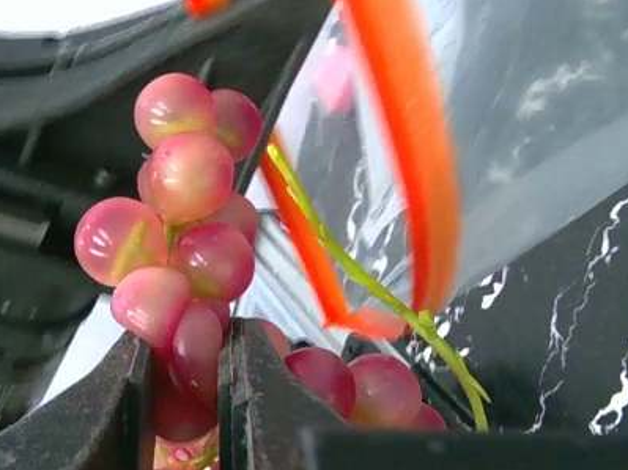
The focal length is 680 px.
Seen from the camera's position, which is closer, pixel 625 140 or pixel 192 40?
pixel 192 40

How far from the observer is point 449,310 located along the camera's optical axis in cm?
49.9

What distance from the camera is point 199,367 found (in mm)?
120

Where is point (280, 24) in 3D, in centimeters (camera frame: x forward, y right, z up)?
(18.4, -0.9, 5.6)

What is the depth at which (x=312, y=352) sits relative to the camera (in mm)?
139

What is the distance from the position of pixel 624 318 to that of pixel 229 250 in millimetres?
316

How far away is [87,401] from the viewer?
0.295 ft

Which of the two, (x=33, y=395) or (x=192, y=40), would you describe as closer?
(x=192, y=40)

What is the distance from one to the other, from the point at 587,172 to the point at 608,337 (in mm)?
93

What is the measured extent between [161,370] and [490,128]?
0.390 meters

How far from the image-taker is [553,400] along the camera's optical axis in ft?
1.388

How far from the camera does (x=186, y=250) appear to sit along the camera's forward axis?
0.133 meters

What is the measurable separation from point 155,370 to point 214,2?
0.104m

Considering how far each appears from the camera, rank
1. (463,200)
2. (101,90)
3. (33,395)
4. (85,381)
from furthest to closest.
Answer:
(463,200) → (33,395) → (101,90) → (85,381)

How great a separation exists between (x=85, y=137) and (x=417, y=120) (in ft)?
0.310

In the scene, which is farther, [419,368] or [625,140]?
[419,368]

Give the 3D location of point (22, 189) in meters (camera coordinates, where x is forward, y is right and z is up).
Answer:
(0.183, -0.081, 0.013)

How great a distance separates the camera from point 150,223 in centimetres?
13.3

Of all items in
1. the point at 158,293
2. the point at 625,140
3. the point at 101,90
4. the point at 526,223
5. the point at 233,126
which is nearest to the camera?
the point at 158,293

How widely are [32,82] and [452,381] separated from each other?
38.1 centimetres

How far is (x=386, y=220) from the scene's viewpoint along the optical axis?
559mm

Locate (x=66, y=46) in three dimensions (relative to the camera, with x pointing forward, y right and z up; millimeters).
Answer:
(194, -72, 55)

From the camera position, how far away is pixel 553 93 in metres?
0.430
